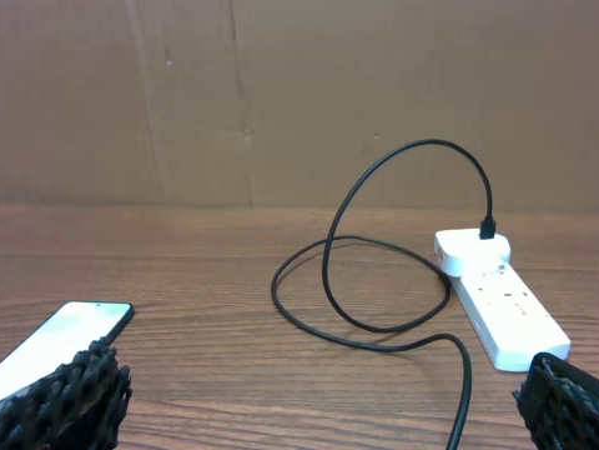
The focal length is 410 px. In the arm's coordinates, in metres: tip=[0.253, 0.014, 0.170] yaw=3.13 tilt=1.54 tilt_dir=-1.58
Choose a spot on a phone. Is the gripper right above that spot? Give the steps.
Phone: pixel (86, 320)
Spot straight below the gripper: below the picture
Gap right in the picture ~ -0.239 m
Gap up in the picture ~ 0.230 m
Picture right, in the arm's axes = (cos(yaw), sin(yaw)) = (cos(3.13), sin(3.13)) = (-1.000, 0.012)
Picture up, in the arm's axes = (-sin(yaw), cos(yaw)) = (-0.012, -1.000)
Move = gap right * picture right + gap up * picture up = -0.239 * (-1.000, 0.012) + 0.230 * (-0.012, -1.000) = (0.236, -0.233) m
New position = tip + move = (0.253, 0.014) + (0.236, -0.233) = (0.489, -0.219) m
Distance to move = sqrt(0.236**2 + (-0.233)**2) = 0.332 m
Lined up (within 0.02 m)? 0.332 >= 0.02, so no
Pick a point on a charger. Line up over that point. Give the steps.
Charger: pixel (518, 331)
Spot straight below the gripper: below the picture
Gap right in the picture ~ 0.151 m
Gap up in the picture ~ 0.191 m
Picture right, in the arm's axes = (cos(yaw), sin(yaw)) = (cos(3.13), sin(3.13)) = (-1.000, 0.012)
Picture up, in the arm's axes = (-sin(yaw), cos(yaw)) = (-0.012, -1.000)
Move = gap right * picture right + gap up * picture up = 0.151 * (-1.000, 0.012) + 0.191 * (-0.012, -1.000) = (-0.153, -0.189) m
New position = tip + move = (0.253, 0.014) + (-0.153, -0.189) = (0.100, -0.175) m
Distance to move = sqrt((-0.153)**2 + (-0.189)**2) = 0.243 m
Lined up before moving (within 0.02 m)? 0.243 >= 0.02, so no
